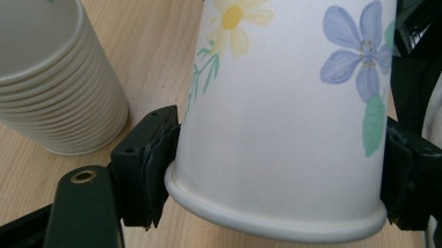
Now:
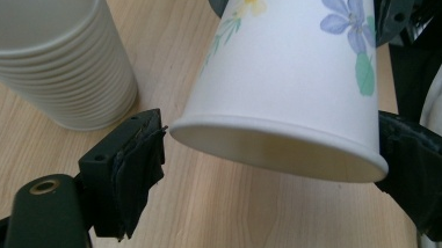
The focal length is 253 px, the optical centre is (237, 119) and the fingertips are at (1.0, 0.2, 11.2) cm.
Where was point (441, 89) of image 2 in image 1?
[441, 100]
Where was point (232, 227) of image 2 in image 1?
out of view
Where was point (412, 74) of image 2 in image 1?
[411, 85]
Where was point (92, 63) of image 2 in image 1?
[78, 86]
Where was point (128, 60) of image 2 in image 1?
[118, 82]
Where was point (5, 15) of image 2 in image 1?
out of view
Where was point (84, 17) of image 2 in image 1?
[66, 42]
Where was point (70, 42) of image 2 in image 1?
[51, 67]
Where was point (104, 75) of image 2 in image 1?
[93, 98]
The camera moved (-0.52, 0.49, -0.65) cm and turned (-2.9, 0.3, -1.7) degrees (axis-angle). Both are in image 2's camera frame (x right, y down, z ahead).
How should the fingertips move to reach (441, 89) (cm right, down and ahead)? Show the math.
In image 1: (441, 100)
Lens distortion: small
Without the rotation = (441, 100) rotated by (2.9, -0.3, 1.7) degrees = (440, 93)
Parallax in y = 93 − 89 = 4 px, too small to triangulate
Depth by eye ≈ 25.3 cm
Right of the camera ≈ 20.6 cm
Down from the camera ≈ -3.0 cm
From the fingertips = (right, down, depth) − fingertips = (20.6, -3.0, 25.3) − (1.0, 0.2, 11.2) = (19.6, -3.2, 14.1) cm
If I closed now, would that point be between the fingertips? no
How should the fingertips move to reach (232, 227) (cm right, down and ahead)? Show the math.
In image 1: out of view, so can't triangulate
Depth by eye ≈ 18.3 cm
Right of the camera = (x − centre x) × depth ÷ focal length = (232 − 237) × 18.3 ÷ 253 = -0.4 cm
Down from the camera = (y − centre y) × depth ÷ focal length = (227 − 119) × 18.3 ÷ 253 = 7.8 cm
From the fingertips = (right, down, depth) − fingertips = (-0.4, 7.8, 18.3) − (1.0, 0.2, 11.2) = (-1.4, 7.6, 7.1) cm
If I closed now, would that point be between the fingertips? no
